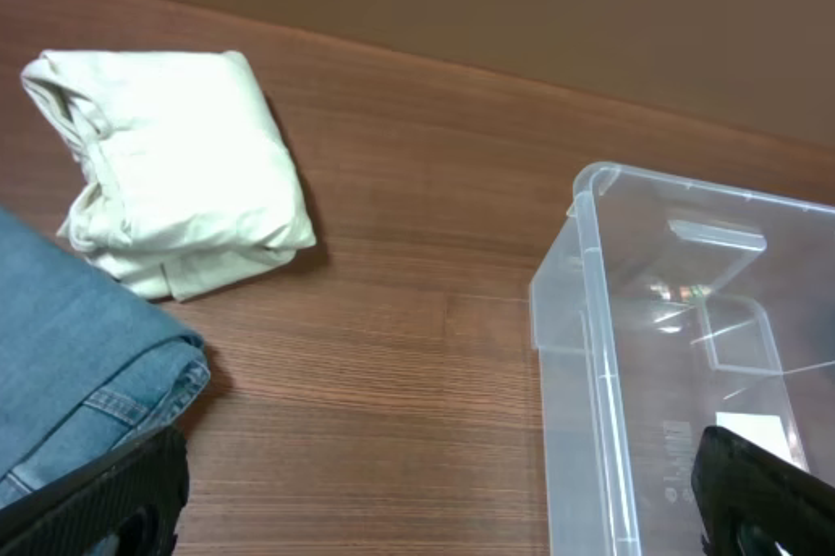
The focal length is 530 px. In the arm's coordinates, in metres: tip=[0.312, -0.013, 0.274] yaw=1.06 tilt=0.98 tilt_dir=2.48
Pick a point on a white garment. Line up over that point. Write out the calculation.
White garment: at (186, 219)
Going straight down, the gripper lands at: (344, 526)
Error right in the picture ~ -0.125 m
Error up in the picture ~ 0.174 m
Picture right, in the arm's axes = (cos(yaw), sin(yaw)) = (cos(1.06), sin(1.06)) = (0.489, 0.872)
Picture up, in the arm's axes = (-sin(yaw), cos(yaw)) = (-0.872, 0.489)
Move = error right * picture right + error up * picture up = -0.125 * (0.489, 0.872) + 0.174 * (-0.872, 0.489) = (-0.213, -0.024) m
Target = tip + move = (0.312, -0.013) + (-0.213, -0.024) = (0.099, -0.037) m
Length of the move = sqrt((-0.213)**2 + (-0.024)**2) = 0.214 m
Lined up to begin with (within 0.02 m)? 0.214 >= 0.02, so no
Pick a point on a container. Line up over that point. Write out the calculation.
Container: at (707, 290)
Going straight down, the gripper lands at: (344, 526)
Error right in the picture ~ 0.302 m
Error up in the picture ~ 0.197 m
Picture right, in the arm's axes = (cos(yaw), sin(yaw)) = (cos(1.06), sin(1.06)) = (0.489, 0.872)
Picture up, in the arm's axes = (-sin(yaw), cos(yaw)) = (-0.872, 0.489)
Move = error right * picture right + error up * picture up = 0.302 * (0.489, 0.872) + 0.197 * (-0.872, 0.489) = (-0.024, 0.360) m
Target = tip + move = (0.312, -0.013) + (-0.024, 0.360) = (0.288, 0.347) m
Length of the move = sqrt((-0.024)**2 + 0.360**2) = 0.361 m
Lined up to begin with (within 0.02 m)? 0.361 >= 0.02, so no
